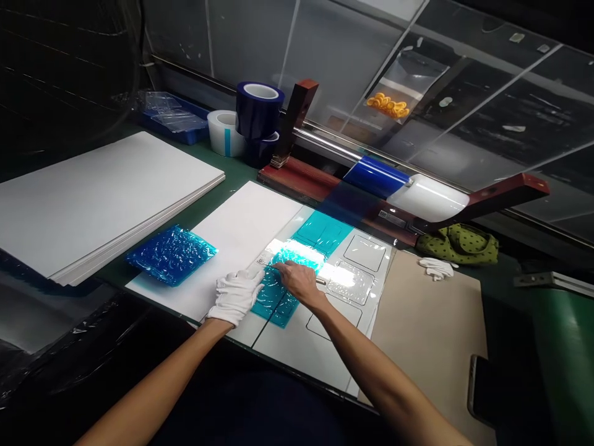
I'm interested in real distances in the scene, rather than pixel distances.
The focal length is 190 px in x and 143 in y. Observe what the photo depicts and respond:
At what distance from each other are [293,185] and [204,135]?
0.429 metres

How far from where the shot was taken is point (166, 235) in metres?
0.416

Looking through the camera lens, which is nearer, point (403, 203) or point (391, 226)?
point (403, 203)

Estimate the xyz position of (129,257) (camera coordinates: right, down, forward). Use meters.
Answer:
(-0.355, 0.096, 0.378)

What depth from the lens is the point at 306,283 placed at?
39.1 centimetres

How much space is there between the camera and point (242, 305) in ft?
1.205

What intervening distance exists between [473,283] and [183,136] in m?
1.144

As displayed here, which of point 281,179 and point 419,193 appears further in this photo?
point 281,179

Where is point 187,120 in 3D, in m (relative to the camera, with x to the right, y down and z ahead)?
(-0.353, -0.439, 0.591)

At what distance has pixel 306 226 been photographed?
1.907 ft

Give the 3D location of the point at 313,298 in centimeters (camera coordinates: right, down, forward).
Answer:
(3.0, 19.0, 36.8)

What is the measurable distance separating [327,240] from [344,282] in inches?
35.97

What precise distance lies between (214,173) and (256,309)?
0.504m

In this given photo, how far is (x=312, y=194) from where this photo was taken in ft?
1.972

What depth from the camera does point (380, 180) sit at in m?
0.520

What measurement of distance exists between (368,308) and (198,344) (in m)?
0.411

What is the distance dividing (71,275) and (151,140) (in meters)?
0.506

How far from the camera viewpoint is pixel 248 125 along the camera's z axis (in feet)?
1.766

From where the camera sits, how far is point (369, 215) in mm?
609

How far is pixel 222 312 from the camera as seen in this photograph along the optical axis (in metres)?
0.341
